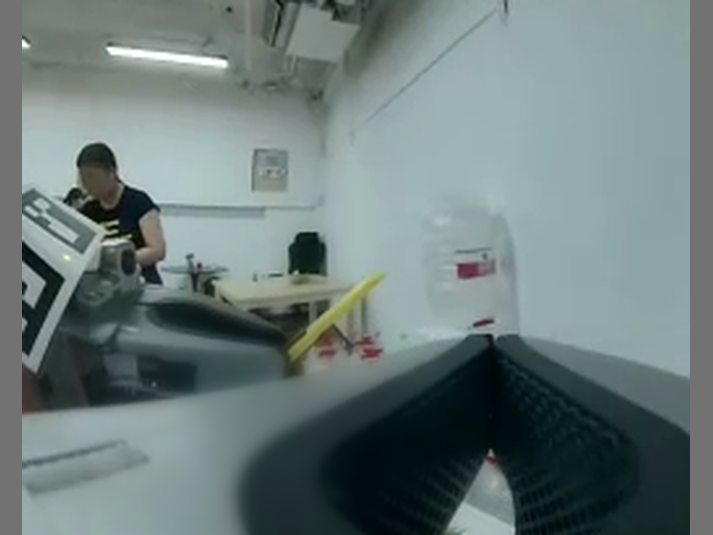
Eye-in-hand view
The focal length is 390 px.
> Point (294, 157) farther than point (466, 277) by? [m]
Close to 4.17 m.
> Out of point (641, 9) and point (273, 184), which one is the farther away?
Probably point (273, 184).
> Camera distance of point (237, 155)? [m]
Estimated at 5.30 m.
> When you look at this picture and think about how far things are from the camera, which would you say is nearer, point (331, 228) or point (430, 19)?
I'd say point (430, 19).
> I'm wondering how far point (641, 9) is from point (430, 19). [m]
Estimated: 1.51 m.
